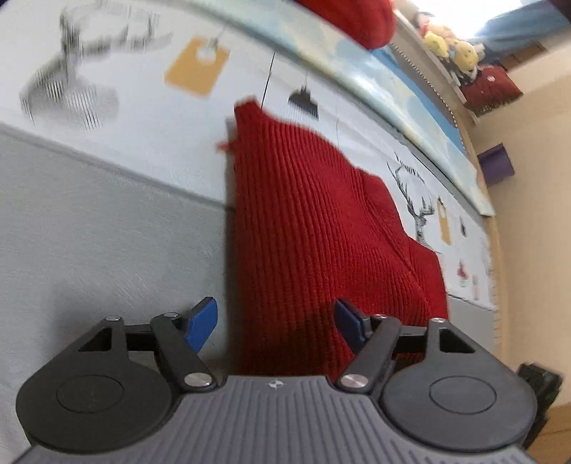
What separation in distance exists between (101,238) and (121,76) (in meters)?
0.178

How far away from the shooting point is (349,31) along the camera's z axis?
0.535 meters

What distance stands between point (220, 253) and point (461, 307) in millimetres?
591

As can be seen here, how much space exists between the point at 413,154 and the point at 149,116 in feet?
1.860

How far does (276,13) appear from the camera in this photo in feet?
1.326

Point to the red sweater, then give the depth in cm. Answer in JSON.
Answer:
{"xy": [314, 228], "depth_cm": 18.5}

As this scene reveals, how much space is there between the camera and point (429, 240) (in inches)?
18.84

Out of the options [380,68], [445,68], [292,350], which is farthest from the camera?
[445,68]

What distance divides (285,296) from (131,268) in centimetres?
11.9

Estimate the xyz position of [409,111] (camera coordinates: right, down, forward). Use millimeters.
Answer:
(374, -370, 638)

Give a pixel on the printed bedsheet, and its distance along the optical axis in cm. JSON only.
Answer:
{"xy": [107, 186], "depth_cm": 18.3}

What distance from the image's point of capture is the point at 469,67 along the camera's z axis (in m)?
0.924

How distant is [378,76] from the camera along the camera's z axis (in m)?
0.576

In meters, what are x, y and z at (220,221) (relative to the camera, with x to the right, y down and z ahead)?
(-0.053, -0.016, 0.235)

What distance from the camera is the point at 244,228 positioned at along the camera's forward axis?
19.4 cm

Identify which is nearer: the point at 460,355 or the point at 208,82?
the point at 460,355

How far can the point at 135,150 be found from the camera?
204 mm

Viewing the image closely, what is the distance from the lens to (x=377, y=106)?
1.639 ft

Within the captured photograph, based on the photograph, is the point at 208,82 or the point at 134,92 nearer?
the point at 134,92
